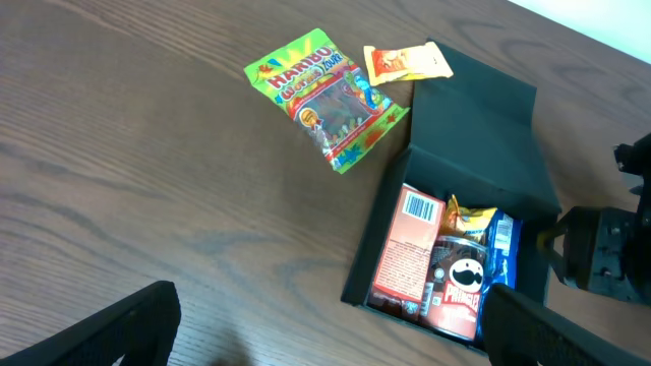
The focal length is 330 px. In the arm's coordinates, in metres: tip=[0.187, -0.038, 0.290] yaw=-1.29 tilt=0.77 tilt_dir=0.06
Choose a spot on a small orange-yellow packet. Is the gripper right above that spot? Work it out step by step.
Small orange-yellow packet: pixel (417, 62)
Going straight down, the gripper lands at: (272, 286)
Error right in the picture ~ 0.186 m
Error up in the picture ~ 0.309 m
Picture right, in the arm's axes = (cos(yaw), sin(yaw)) = (cos(-1.29), sin(-1.29)) = (0.277, -0.961)
Picture up, in the arm's axes = (-sin(yaw), cos(yaw)) = (0.961, 0.277)
Move = error right * picture right + error up * picture up = 0.186 * (0.277, -0.961) + 0.309 * (0.961, 0.277) = (0.348, -0.093) m
Target = tip + move = (0.187, -0.038) + (0.348, -0.093) = (0.535, -0.131) m
Distance to move = sqrt(0.348**2 + (-0.093)**2) = 0.360 m
Lined up (within 0.02 m)? 0.360 >= 0.02, so no
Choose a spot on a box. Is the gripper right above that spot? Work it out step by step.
Box: pixel (471, 157)
Going straight down, the gripper lands at: (272, 286)
Error right in the picture ~ 0.221 m
Error up in the picture ~ 0.150 m
Picture right, in the arm's axes = (cos(yaw), sin(yaw)) = (cos(-1.29), sin(-1.29)) = (0.277, -0.961)
Picture up, in the arm's axes = (-sin(yaw), cos(yaw)) = (0.961, 0.277)
Move = error right * picture right + error up * picture up = 0.221 * (0.277, -0.961) + 0.150 * (0.961, 0.277) = (0.205, -0.171) m
Target = tip + move = (0.187, -0.038) + (0.205, -0.171) = (0.392, -0.209) m
Distance to move = sqrt(0.205**2 + (-0.171)**2) = 0.267 m
Lined up (within 0.02 m)? 0.267 >= 0.02, so no
